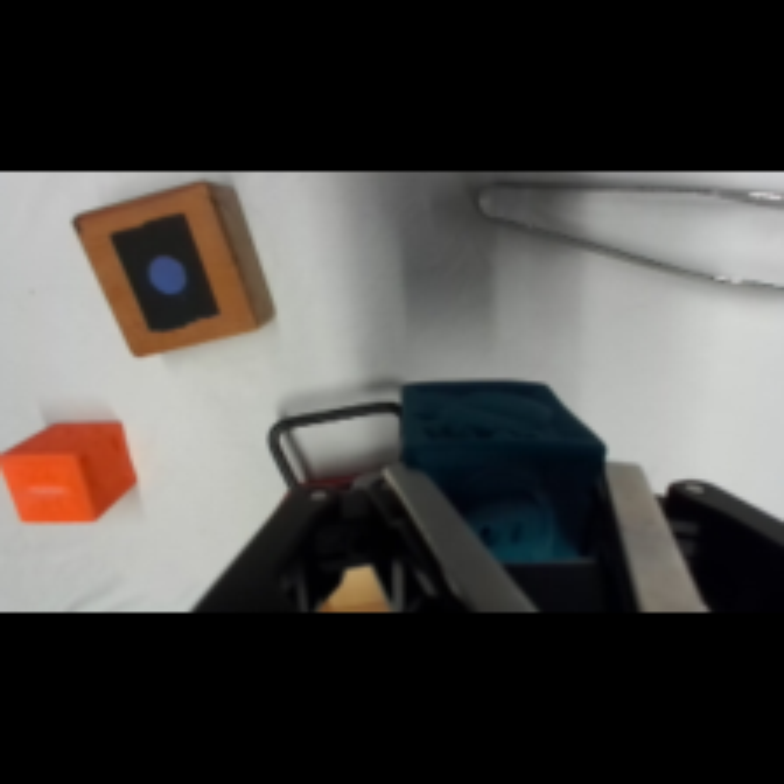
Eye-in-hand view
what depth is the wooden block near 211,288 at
I'd say 25.7 cm.
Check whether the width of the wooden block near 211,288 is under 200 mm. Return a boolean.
true
